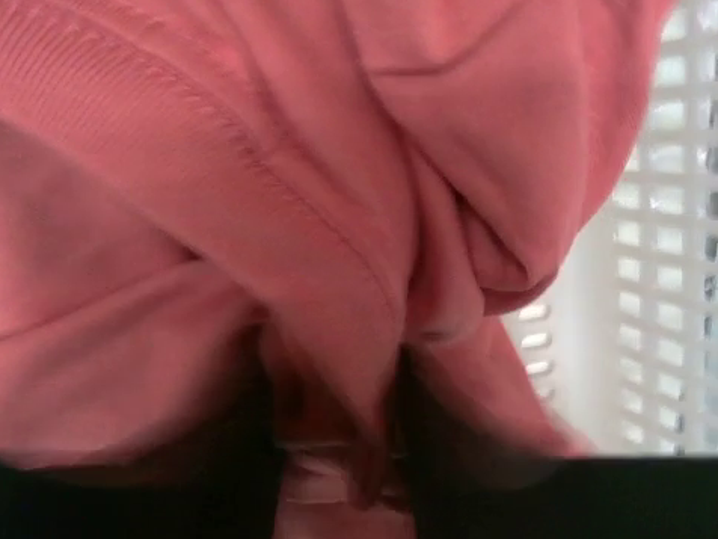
- What's the camera's distance to pixel (540, 325)? Measure in cm. A rough figure will do.
- 18 centimeters
- what depth is pixel (154, 237) at
Measure in cm. A rough figure will do.
- 10 centimeters
- Is pixel (89, 104) nearer the camera than pixel (358, 538), or is it the reverse?
- pixel (89, 104)
- Please tell me the depth of pixel (252, 418) as seen from the camera. Measure in cm. A rough figure will do.
- 9 centimeters
- What is the distance between the camera and pixel (201, 331)? Measure in cm. A rough figure will do.
- 11 centimeters
- How far apart, point to point, are pixel (89, 104) and pixel (540, 325)? Measure in cm. A rough figure will do.
- 14 centimeters
- 6 centimeters — is pixel (183, 349) closer than that to the camera? Reply YES or NO.
- NO
